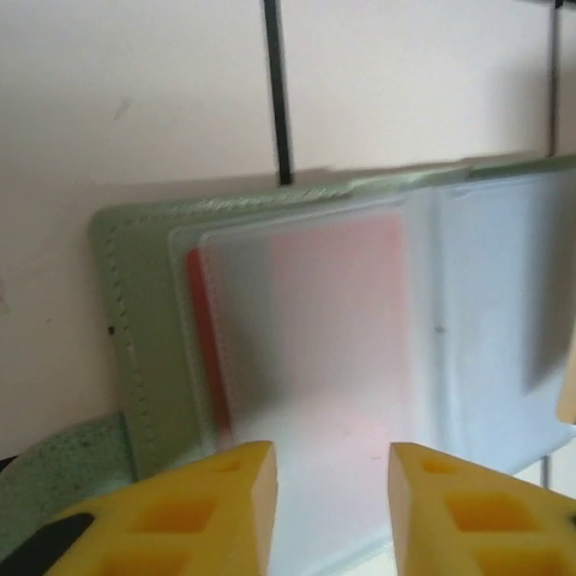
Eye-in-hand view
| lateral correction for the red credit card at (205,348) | left |
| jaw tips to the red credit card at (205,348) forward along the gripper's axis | 0.016 meters |
